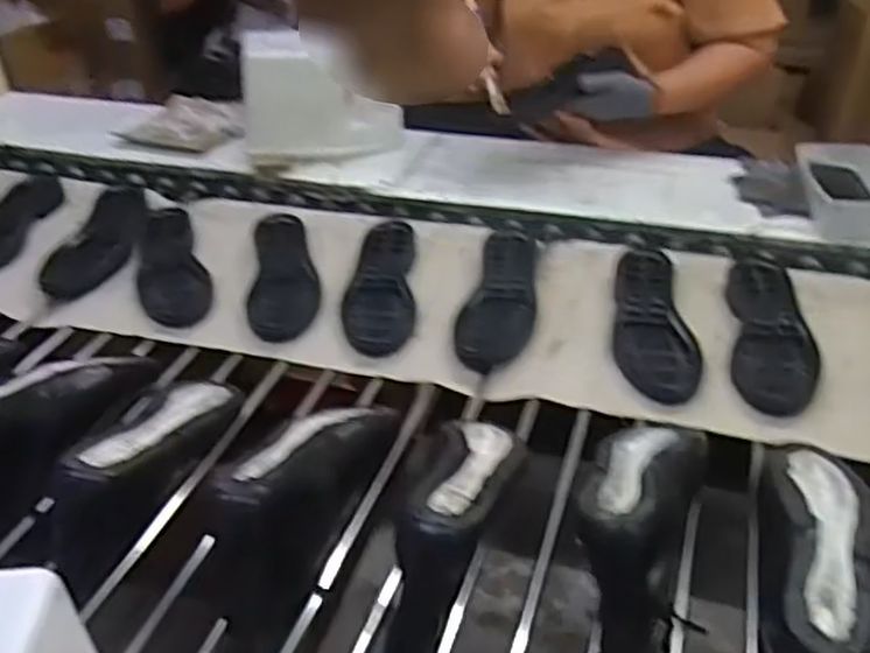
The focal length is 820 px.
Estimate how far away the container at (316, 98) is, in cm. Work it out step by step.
Edges: (245, 113), (402, 113)
Actual span ≈ 25.4 cm
Span in the image = 402 - 245 = 157 px
Depth = focal length × actual span / span in the image = 820 × 25.4 / 157 = 132.7 cm
